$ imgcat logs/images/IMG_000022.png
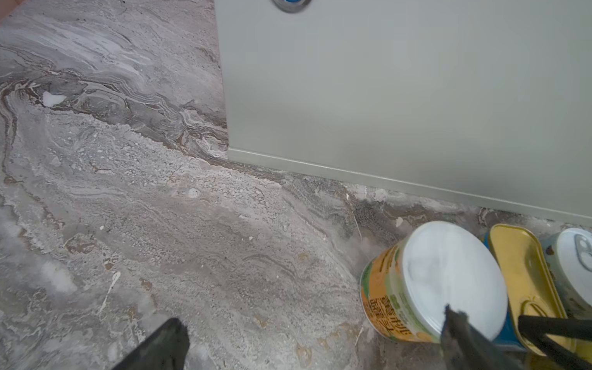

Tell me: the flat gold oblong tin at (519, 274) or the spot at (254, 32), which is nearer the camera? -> The spot at (254, 32), I think.
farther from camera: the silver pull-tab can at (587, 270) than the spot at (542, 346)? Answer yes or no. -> yes
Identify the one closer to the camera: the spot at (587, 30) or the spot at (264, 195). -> The spot at (587, 30) is nearer.
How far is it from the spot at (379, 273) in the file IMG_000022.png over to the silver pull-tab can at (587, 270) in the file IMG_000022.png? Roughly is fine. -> Close to 8 in.
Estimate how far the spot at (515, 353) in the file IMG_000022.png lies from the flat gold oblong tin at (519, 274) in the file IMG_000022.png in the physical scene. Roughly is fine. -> Just about 3 in.
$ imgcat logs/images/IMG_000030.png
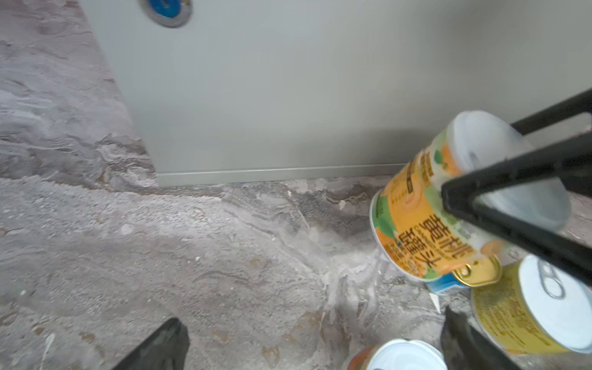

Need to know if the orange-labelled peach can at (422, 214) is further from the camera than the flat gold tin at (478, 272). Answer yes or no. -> no
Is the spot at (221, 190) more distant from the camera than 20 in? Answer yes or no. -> no
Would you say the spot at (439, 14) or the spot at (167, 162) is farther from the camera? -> That's the spot at (167, 162).
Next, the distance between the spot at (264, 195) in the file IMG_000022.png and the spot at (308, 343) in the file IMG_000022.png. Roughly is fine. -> Roughly 5 in in a straight line.
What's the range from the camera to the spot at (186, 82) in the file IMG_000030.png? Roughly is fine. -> The spot at (186, 82) in the file IMG_000030.png sits about 7 in away.
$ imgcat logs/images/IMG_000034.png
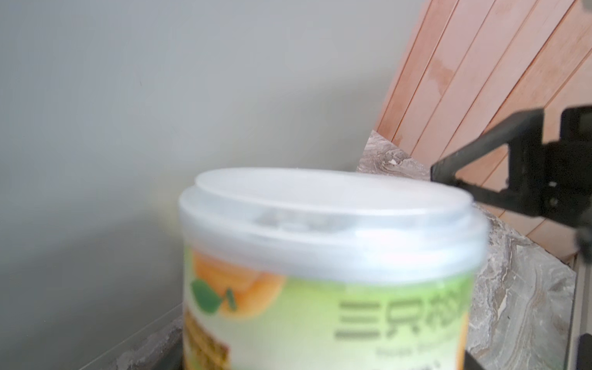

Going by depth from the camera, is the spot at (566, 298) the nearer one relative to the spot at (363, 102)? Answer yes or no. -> no
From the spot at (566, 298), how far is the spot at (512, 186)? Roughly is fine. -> Around 17 in.
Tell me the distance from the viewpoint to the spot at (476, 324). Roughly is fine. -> Approximately 14 in.
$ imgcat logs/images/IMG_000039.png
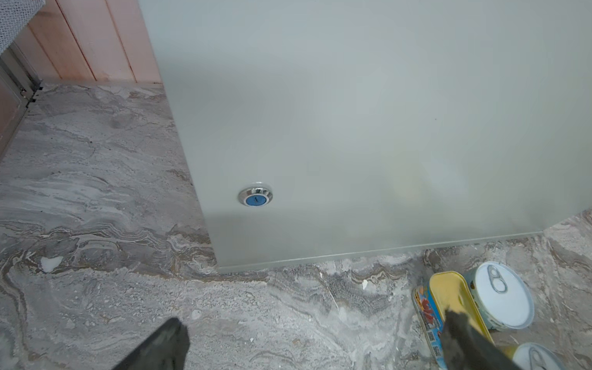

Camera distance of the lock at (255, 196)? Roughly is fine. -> Maybe 8 in.
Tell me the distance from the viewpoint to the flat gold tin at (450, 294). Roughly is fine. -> Close to 12 in.
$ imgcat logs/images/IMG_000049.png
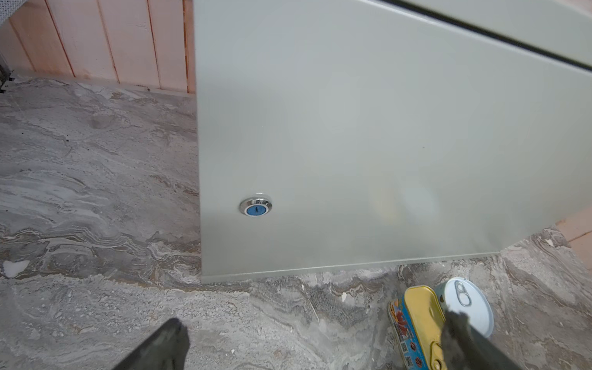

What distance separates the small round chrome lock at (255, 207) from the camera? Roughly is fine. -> I'd say 8 in.
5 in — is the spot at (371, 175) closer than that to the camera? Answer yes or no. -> no
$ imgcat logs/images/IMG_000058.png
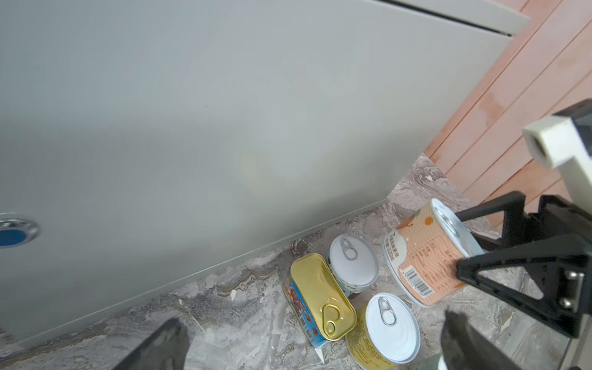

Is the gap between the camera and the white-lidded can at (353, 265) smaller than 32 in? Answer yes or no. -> yes
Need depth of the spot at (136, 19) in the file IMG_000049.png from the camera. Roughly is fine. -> Roughly 17 in.
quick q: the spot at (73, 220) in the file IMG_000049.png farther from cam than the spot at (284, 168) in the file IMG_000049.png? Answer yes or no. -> yes
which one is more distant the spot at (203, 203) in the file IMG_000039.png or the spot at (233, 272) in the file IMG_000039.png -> I'd go with the spot at (233, 272) in the file IMG_000039.png.
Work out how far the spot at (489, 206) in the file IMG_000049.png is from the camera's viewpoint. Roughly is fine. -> Looks like 12 in.
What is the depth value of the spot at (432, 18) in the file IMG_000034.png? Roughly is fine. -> It's about 23 in away.
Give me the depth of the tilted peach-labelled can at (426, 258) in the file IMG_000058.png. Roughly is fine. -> It's about 9 in away.
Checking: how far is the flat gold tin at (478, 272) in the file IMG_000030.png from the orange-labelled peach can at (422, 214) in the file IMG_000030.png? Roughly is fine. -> I get 5 in.
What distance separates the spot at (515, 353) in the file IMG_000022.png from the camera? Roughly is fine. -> Estimated at 9 in.
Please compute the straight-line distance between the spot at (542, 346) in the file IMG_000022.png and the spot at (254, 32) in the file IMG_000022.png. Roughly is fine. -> roughly 11 in
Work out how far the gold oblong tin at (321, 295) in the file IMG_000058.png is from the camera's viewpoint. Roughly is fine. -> It's roughly 13 in from the lens.
